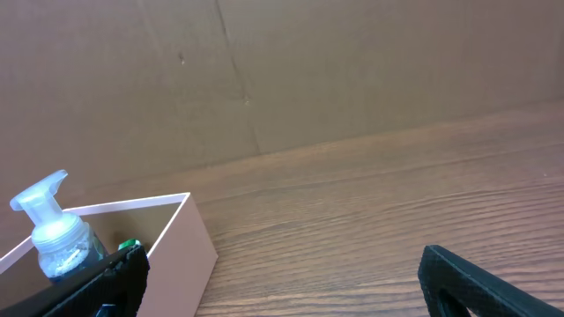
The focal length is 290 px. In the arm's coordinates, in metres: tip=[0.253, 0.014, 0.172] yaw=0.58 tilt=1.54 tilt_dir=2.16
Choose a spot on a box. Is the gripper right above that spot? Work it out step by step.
Box: pixel (189, 242)
Where the gripper would land: below the image
Offset right in the image: about -0.132 m
Offset up in the image: about 0.170 m
Image right, in the arm's axes = (cos(yaw), sin(yaw)) = (cos(0.58), sin(0.58)) = (0.836, 0.548)
Image up, in the arm's axes = (-sin(yaw), cos(yaw)) = (-0.548, 0.836)
Move = offset right * image right + offset up * image up = -0.132 * (0.836, 0.548) + 0.170 * (-0.548, 0.836) = (-0.204, 0.070) m
New position = tip + move = (0.253, 0.014) + (-0.204, 0.070) = (0.049, 0.084) m
Distance to move = sqrt((-0.204)^2 + 0.070^2) = 0.216 m
Lined up (within 0.02 m)? 0.216 >= 0.02, so no
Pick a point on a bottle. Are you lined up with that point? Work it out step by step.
Bottle: pixel (54, 232)
Where the gripper would land: below the image
Offset right in the image: about -0.243 m
Offset up in the image: about 0.145 m
Image right, in the arm's axes = (cos(yaw), sin(yaw)) = (cos(0.58), sin(0.58)) = (0.836, 0.548)
Image up, in the arm's axes = (-sin(yaw), cos(yaw)) = (-0.548, 0.836)
Move = offset right * image right + offset up * image up = -0.243 * (0.836, 0.548) + 0.145 * (-0.548, 0.836) = (-0.283, -0.012) m
New position = tip + move = (0.253, 0.014) + (-0.283, -0.012) = (-0.030, 0.002) m
Distance to move = sqrt((-0.283)^2 + (-0.012)^2) = 0.283 m
Lined up (within 0.02 m)? 0.283 >= 0.02, so no
